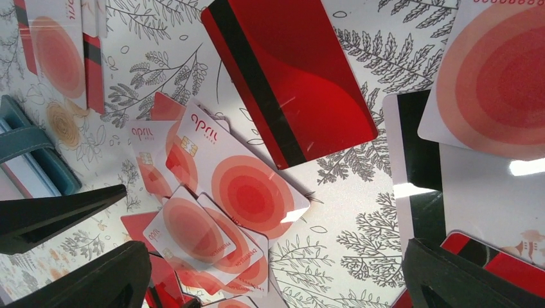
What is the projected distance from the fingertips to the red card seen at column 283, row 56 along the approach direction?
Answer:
5.5 cm
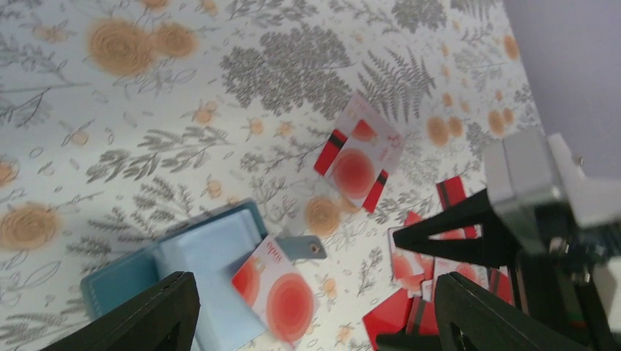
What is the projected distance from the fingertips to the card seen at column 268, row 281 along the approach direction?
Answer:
12.3 cm
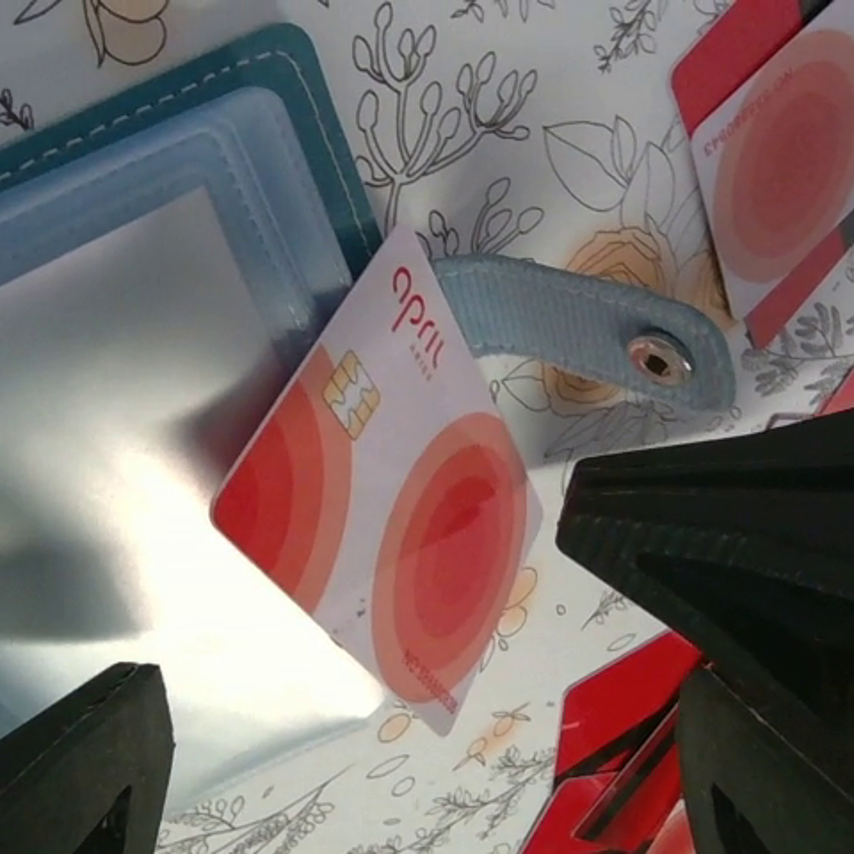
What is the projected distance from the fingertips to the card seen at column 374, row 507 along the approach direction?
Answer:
3.1 cm
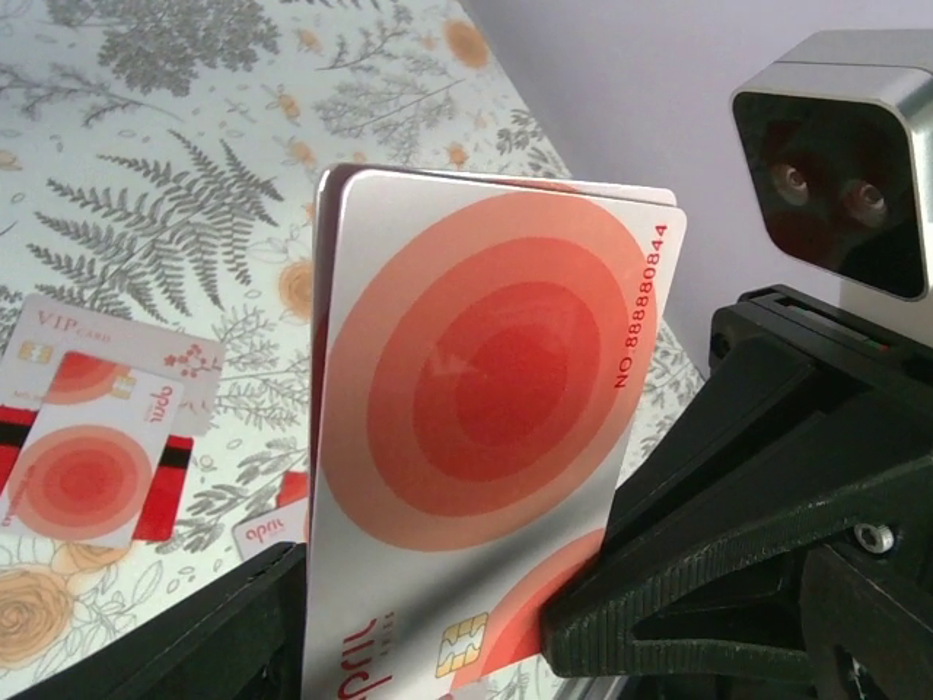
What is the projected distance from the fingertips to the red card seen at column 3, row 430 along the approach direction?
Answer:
16.6 cm
